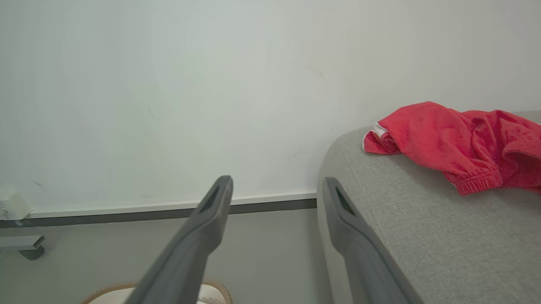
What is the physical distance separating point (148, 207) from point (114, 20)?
21.29 inches

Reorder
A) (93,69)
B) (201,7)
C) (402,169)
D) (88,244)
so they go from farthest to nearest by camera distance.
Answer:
1. (88,244)
2. (93,69)
3. (201,7)
4. (402,169)

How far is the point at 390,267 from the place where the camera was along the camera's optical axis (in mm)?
59

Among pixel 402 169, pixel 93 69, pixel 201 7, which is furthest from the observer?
pixel 93 69

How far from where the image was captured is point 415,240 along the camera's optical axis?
0.727 feet

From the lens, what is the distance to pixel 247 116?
0.610 meters

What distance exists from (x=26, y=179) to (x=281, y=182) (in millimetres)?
841

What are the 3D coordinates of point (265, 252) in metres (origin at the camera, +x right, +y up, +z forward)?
(-0.017, -0.287, 0.628)

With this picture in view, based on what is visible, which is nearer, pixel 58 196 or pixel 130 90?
pixel 130 90

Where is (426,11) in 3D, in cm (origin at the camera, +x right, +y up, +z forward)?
(33.6, 30.3, 48.1)

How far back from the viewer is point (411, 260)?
0.210 m

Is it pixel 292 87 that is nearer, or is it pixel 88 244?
pixel 292 87

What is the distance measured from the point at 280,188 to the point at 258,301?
325 millimetres

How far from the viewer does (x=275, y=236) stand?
2.214 ft

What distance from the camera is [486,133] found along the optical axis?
25.0cm

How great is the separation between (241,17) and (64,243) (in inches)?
35.48

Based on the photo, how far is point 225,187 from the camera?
0.313ft

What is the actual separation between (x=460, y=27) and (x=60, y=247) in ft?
4.237

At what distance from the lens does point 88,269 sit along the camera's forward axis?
0.643 m

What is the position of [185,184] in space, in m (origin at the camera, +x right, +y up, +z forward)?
(-0.272, -0.102, 0.723)

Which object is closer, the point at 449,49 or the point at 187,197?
the point at 449,49

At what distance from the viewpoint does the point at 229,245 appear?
662 millimetres

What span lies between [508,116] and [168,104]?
653 mm
